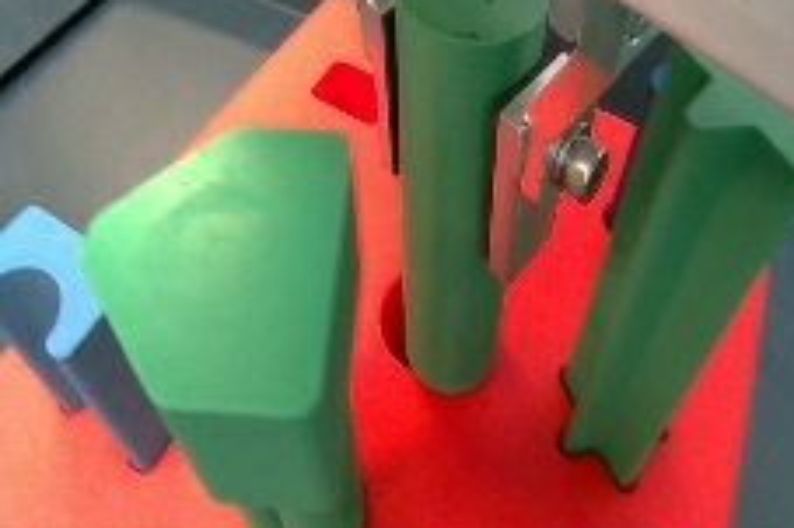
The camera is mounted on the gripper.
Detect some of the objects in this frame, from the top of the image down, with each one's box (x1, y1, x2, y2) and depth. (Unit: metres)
green pentagonal block: [80, 129, 357, 511]; 0.076 m
blue U-shaped block: [0, 206, 171, 472]; 0.152 m

